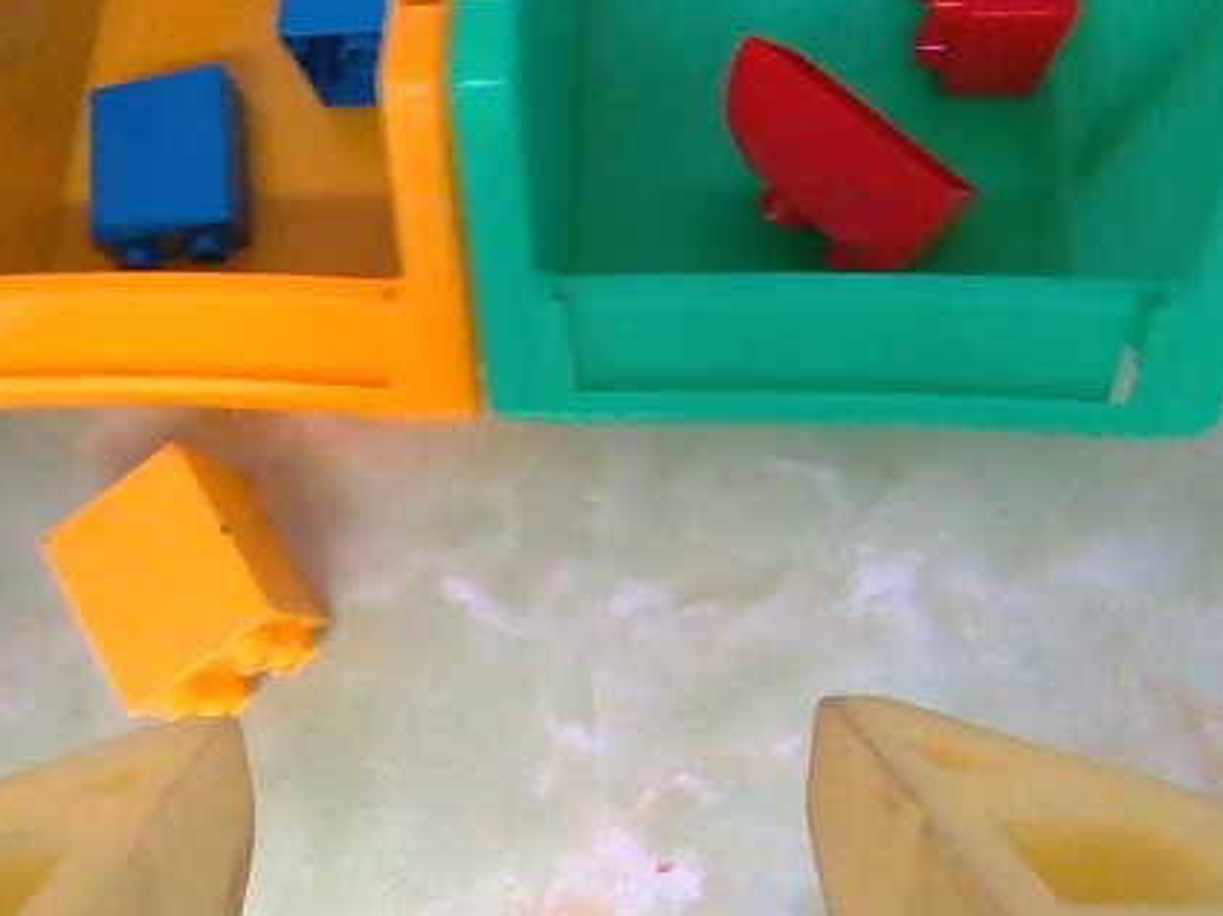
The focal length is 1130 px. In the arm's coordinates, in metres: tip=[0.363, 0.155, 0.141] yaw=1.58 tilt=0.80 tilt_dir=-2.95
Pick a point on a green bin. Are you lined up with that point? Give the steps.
Green bin: pixel (847, 346)
Spot straight below the gripper: (657, 739)
Gap right in the picture ≈ 0.039 m
Gap up in the picture ≈ 0.061 m
Picture right, in the arm's axes = (cos(yaw), sin(yaw)) = (cos(1.58), sin(1.58)) = (-0.009, 1.000)
Picture up, in the arm's axes = (-sin(yaw), cos(yaw)) = (-1.000, -0.009)
Move = gap right × picture right + gap up × picture up = 0.039 × (-0.009, 1.000) + 0.061 × (-1.000, -0.009) = (-0.061, 0.038) m
Target = tip + move = (0.363, 0.155) + (-0.061, 0.038) = (0.302, 0.193) m
Distance to move = √((-0.061)² + 0.038²) = 0.072 m
Lined up (within 0.02 m)? 0.072 ≥ 0.02, so no
